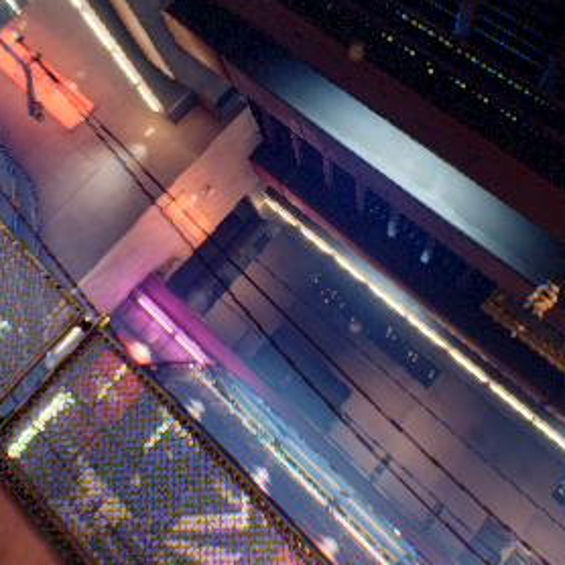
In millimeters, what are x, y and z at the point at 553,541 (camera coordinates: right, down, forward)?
(17047, 15644, 44557)

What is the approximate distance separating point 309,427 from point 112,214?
11.6 m

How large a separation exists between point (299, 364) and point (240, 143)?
1023 inches

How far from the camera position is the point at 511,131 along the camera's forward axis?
35.6ft

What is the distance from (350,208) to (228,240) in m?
13.0

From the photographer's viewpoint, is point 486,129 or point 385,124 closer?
point 486,129

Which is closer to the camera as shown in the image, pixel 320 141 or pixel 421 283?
pixel 320 141

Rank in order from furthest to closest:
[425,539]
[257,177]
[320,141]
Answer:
[257,177] > [425,539] > [320,141]

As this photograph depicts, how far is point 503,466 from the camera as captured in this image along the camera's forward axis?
1793 inches

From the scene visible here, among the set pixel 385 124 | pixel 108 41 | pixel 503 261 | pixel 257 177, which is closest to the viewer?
pixel 503 261

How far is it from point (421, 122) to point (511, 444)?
38.1 meters

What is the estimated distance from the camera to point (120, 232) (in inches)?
1022

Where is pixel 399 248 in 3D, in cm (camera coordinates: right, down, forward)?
(494, -160, 2763)

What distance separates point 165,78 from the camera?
934 inches

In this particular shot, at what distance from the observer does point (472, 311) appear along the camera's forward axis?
2666cm

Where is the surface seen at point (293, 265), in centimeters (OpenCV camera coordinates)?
(86, -169, 5048)

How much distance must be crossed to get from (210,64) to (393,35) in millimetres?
10274

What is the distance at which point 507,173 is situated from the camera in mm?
11472

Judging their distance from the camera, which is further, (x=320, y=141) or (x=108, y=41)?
(x=108, y=41)

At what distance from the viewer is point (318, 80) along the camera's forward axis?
17.6 metres

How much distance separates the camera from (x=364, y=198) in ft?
89.1

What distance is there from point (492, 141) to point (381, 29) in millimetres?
2865

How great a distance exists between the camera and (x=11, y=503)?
196 inches
